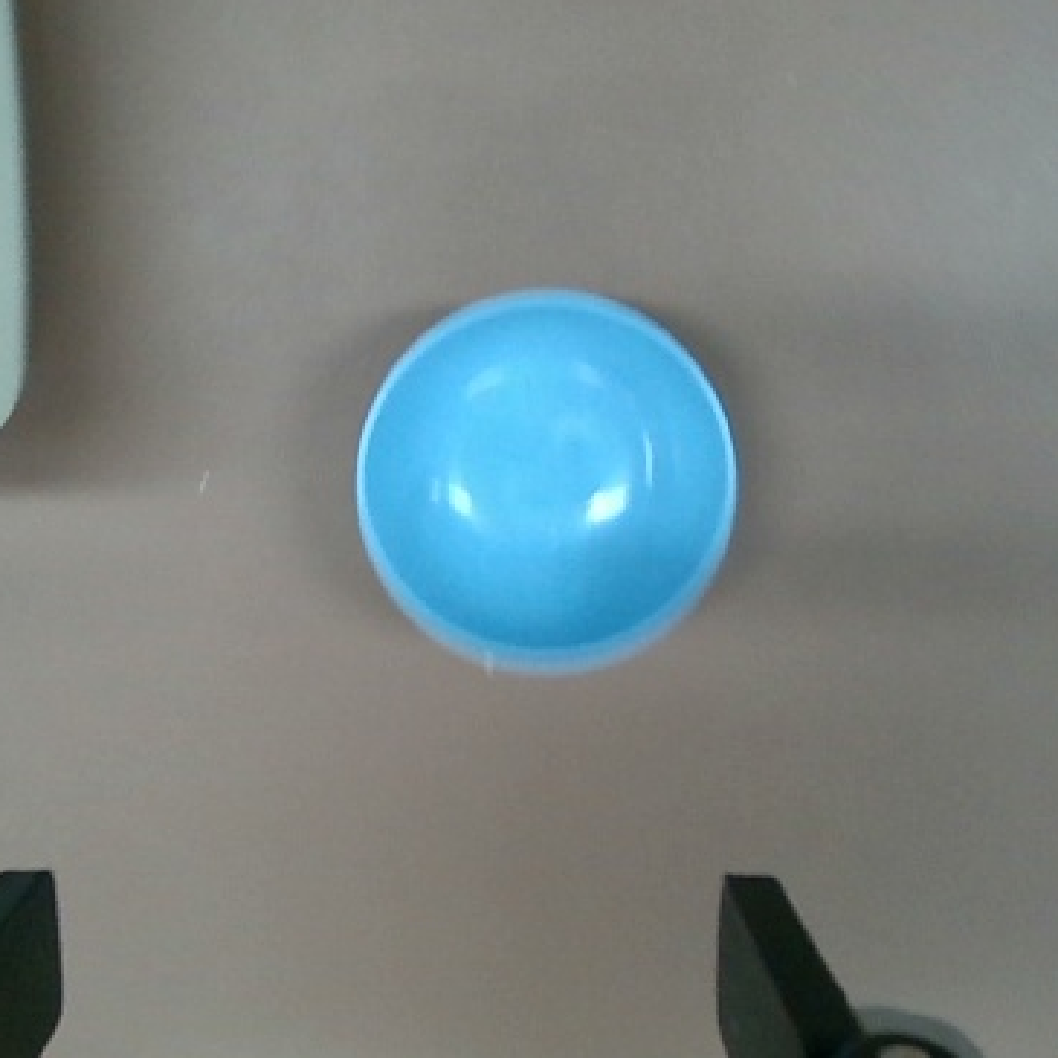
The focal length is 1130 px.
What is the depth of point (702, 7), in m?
0.411
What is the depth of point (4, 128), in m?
0.391
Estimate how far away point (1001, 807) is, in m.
0.473
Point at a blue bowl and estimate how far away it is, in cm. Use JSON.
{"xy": [543, 479], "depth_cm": 43.3}
